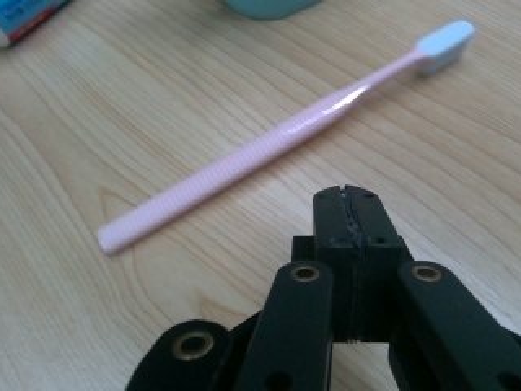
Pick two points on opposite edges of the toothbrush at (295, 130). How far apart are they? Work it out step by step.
Actual size: about 19.1 cm
Opposite edges: (100, 242), (475, 28)
Size in the image = sqrt((475 - 100)^2 + (242 - 28)^2) = 432 px
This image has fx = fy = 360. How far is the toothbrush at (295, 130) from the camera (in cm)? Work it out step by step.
Distance = focal length * actual size / size in the image = 360 * 19.1 / 432 = 15.9 cm
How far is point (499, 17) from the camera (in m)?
0.185
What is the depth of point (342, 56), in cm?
18.3
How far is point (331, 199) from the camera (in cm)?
9.7
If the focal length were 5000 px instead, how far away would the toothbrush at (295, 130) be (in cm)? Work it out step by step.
Distance = focal length * actual size / size in the image = 5000 * 19.1 / 432 = 221.1 cm
